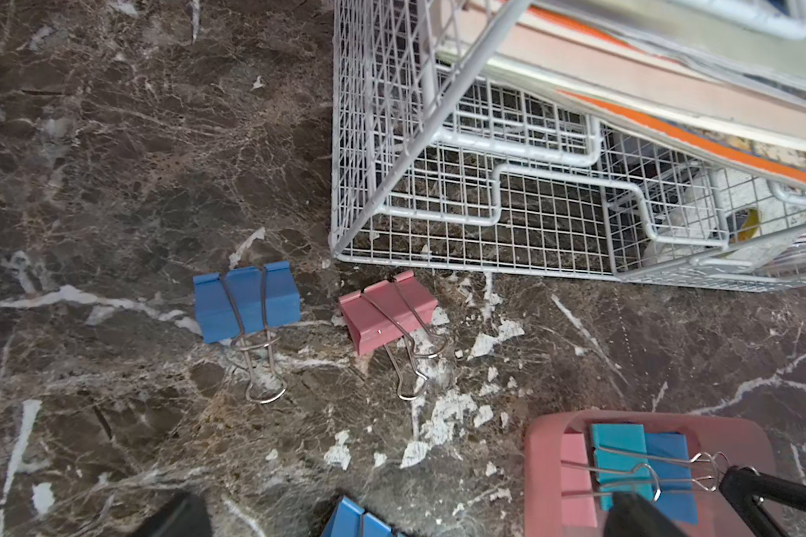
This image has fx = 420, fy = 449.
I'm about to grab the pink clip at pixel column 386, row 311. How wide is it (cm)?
The span of the pink clip at pixel column 386, row 311 from edge to edge is 3 centimeters.
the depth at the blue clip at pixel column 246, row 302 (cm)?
The blue clip at pixel column 246, row 302 has a depth from the camera of 21 centimeters.
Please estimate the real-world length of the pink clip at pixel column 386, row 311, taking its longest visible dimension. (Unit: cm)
In the real world, the longest dimension of the pink clip at pixel column 386, row 311 is about 5 centimeters.
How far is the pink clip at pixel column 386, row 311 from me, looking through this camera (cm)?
In camera coordinates, the pink clip at pixel column 386, row 311 has a depth of 24 centimeters.
